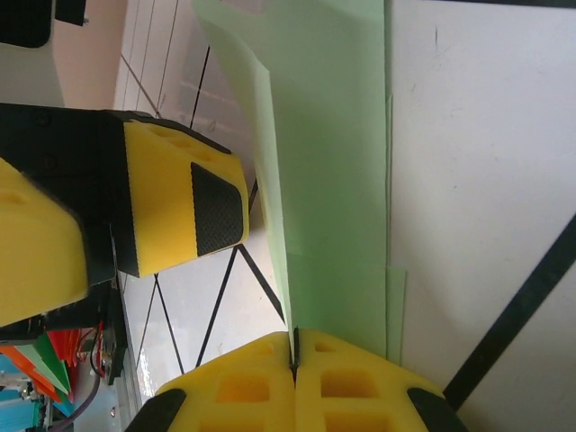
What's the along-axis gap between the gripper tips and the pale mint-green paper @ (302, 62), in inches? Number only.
2.4

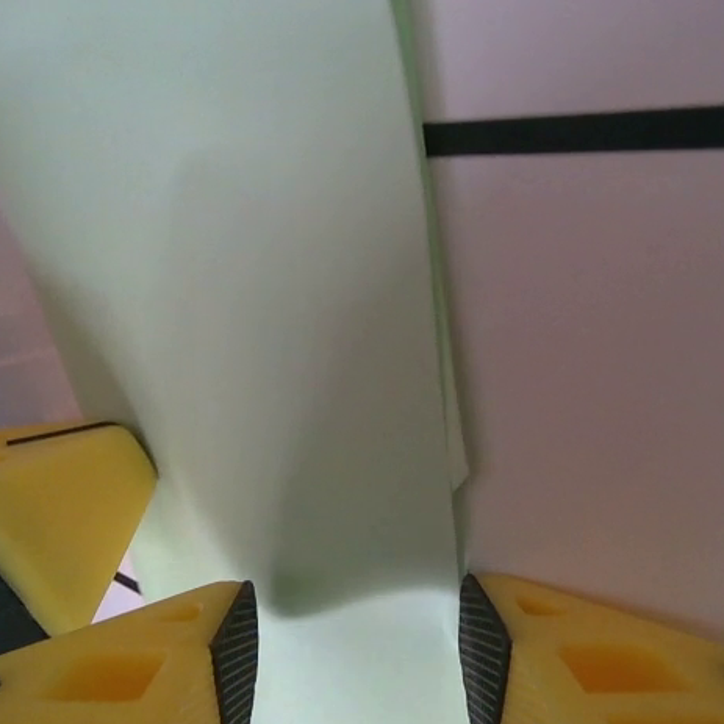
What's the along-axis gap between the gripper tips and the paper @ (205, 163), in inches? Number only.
1.3

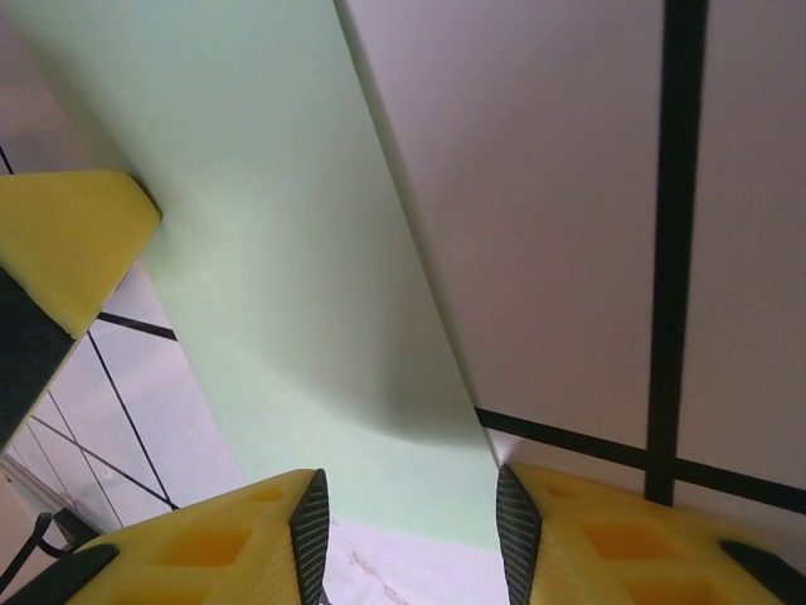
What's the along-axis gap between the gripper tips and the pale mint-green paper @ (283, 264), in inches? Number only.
1.1

